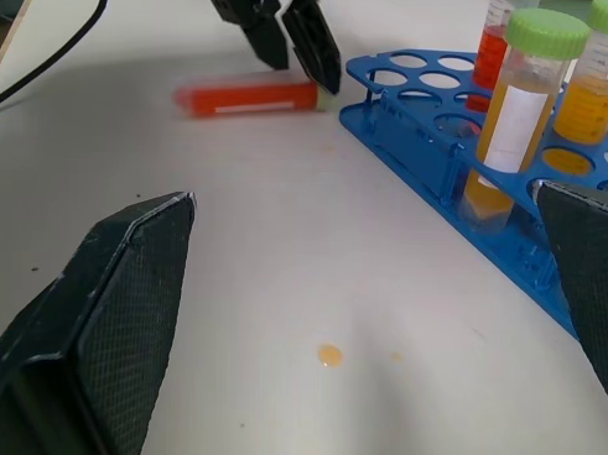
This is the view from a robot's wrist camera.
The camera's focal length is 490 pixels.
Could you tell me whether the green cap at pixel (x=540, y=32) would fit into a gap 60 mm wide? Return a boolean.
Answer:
True
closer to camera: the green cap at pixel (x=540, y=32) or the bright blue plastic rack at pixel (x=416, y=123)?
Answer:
The green cap.
